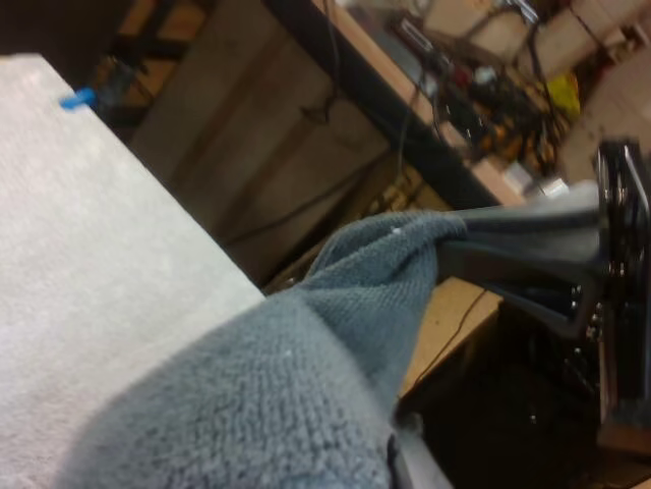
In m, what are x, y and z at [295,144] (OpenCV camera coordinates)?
(-0.081, -0.207, 1.154)

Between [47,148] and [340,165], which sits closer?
[47,148]

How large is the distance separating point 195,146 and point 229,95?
143 millimetres

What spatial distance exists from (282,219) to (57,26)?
49.9 cm

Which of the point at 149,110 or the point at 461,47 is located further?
the point at 149,110

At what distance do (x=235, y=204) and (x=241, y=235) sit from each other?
6.6cm

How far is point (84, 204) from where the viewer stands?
1.852ft

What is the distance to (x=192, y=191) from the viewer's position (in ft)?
4.340

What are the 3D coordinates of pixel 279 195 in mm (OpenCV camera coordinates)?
(-116, -117, 1201)

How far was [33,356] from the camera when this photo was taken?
0.445 metres

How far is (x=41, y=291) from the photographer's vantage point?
0.482 m

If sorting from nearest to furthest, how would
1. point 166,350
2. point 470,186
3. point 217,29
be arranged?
1. point 166,350
2. point 470,186
3. point 217,29

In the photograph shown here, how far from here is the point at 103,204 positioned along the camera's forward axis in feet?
1.898

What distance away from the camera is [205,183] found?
129.9 centimetres

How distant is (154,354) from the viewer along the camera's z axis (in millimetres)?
511

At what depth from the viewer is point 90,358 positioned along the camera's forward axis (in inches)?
18.62

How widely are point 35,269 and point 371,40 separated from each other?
69.2 cm
